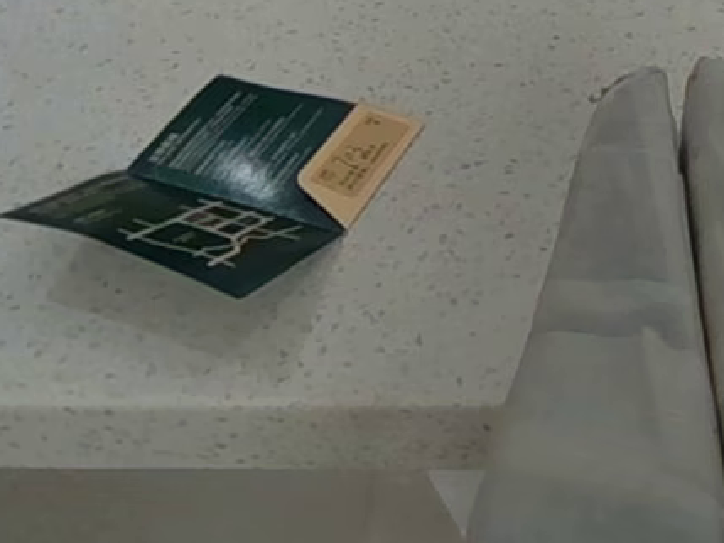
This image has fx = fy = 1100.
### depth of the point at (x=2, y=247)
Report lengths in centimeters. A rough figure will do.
43

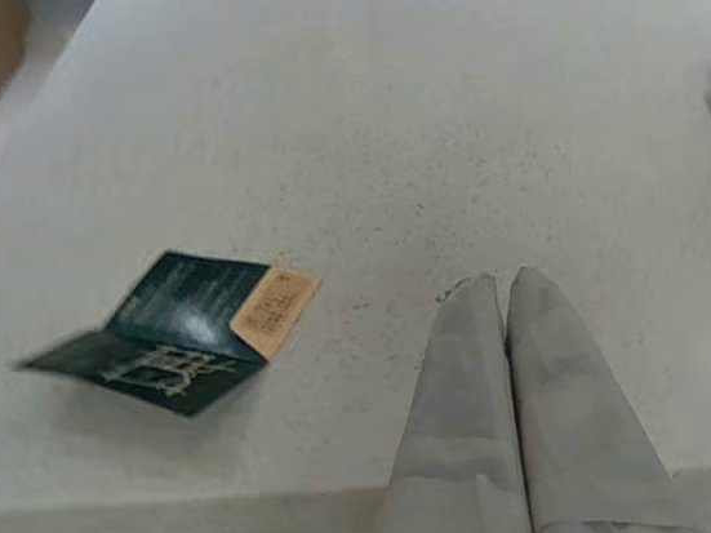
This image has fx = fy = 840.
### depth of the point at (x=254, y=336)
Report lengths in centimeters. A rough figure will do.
42

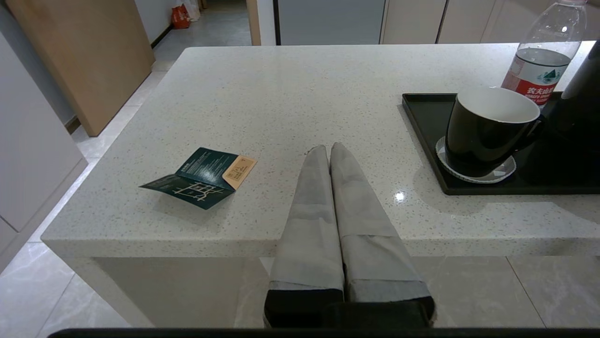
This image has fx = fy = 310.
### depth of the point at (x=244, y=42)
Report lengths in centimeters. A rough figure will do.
345

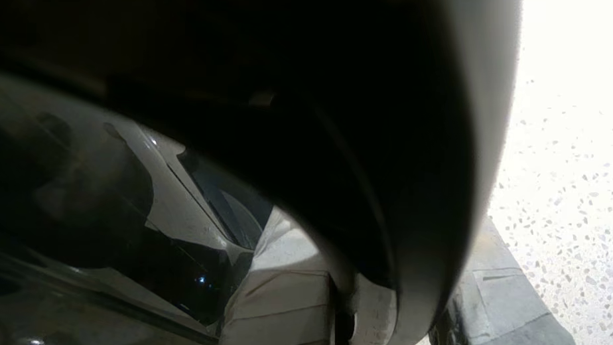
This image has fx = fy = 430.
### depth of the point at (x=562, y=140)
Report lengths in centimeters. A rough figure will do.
24

